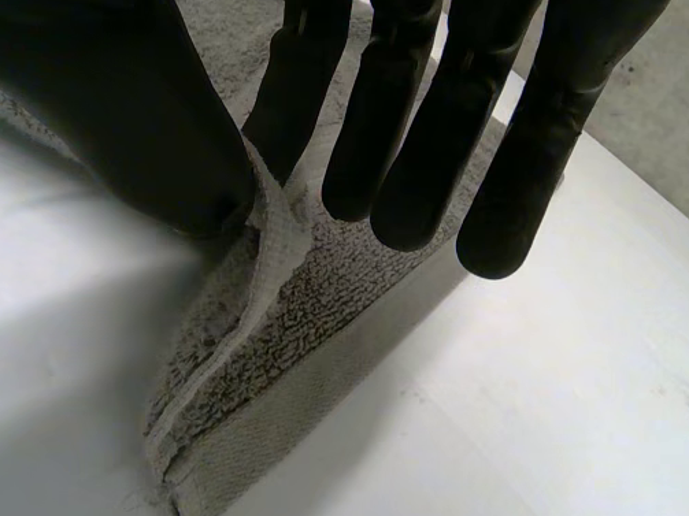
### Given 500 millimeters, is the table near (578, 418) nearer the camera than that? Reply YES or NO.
YES.

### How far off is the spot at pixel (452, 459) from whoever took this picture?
About 178 millimeters.

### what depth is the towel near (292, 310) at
About 183 millimeters.

